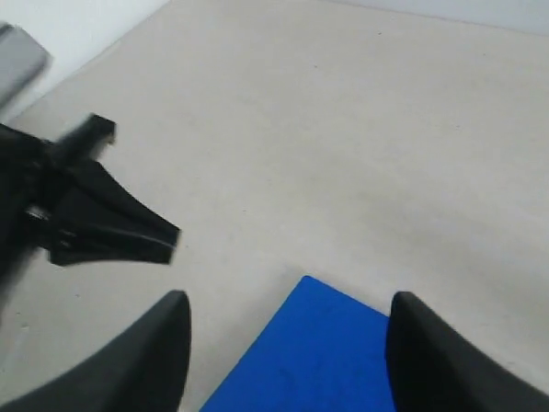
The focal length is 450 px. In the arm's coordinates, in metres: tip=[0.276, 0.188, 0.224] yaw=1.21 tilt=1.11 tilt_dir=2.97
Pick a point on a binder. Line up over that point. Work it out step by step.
Binder: at (312, 369)
Going straight down, the gripper lands: below the picture
Error right in the picture ≈ -0.066 m
Error up in the picture ≈ 0.078 m
Picture right, in the arm's axes = (cos(yaw), sin(yaw)) = (cos(1.21), sin(1.21)) = (0.353, 0.936)
Picture up, in the arm's axes = (-sin(yaw), cos(yaw)) = (-0.936, 0.353)
Move = error right × picture right + error up × picture up = -0.066 × (0.353, 0.936) + 0.078 × (-0.936, 0.353) = (-0.096, -0.034) m
Target = tip + move = (0.276, 0.188) + (-0.096, -0.034) = (0.180, 0.154) m
Distance to move = √((-0.096)² + (-0.034)²) = 0.102 m
Lined up already (within 0.02 m)? 0.102 ≥ 0.02, so no
